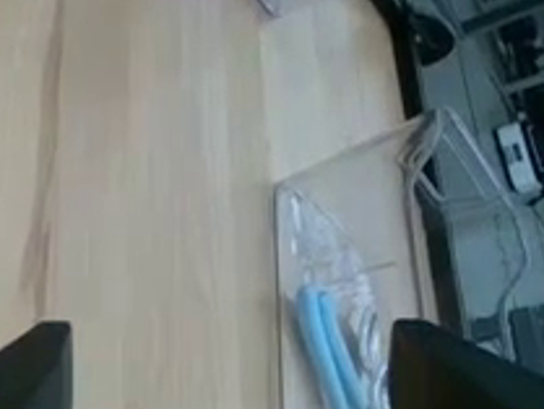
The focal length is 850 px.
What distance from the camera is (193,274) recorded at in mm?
392

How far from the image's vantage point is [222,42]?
0.492 m

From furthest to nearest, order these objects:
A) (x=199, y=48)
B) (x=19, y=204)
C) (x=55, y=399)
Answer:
(x=199, y=48)
(x=19, y=204)
(x=55, y=399)

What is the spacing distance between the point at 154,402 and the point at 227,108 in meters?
0.194

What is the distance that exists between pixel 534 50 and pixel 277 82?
15.136ft

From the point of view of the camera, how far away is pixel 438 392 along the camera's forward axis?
94 millimetres

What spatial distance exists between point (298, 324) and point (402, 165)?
0.341 ft

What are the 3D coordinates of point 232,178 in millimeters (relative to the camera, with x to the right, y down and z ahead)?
(-23, -14, 457)

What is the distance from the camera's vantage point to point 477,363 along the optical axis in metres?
0.093

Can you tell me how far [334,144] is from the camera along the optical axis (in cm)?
62.2

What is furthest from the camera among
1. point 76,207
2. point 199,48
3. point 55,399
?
point 199,48

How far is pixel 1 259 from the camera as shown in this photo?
27.6 centimetres

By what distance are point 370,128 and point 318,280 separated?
226 millimetres

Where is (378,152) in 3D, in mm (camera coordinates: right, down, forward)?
(56, -28, 471)

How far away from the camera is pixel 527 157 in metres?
4.821

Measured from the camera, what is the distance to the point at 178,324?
0.368 m

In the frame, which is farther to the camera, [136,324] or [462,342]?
[136,324]

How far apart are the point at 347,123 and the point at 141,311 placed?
0.352 meters

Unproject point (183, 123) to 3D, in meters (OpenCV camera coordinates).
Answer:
(-0.046, -0.041, 0.422)

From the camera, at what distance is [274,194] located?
0.500 metres

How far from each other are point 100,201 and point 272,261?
0.156 metres

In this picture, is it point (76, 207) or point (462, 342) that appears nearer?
point (462, 342)
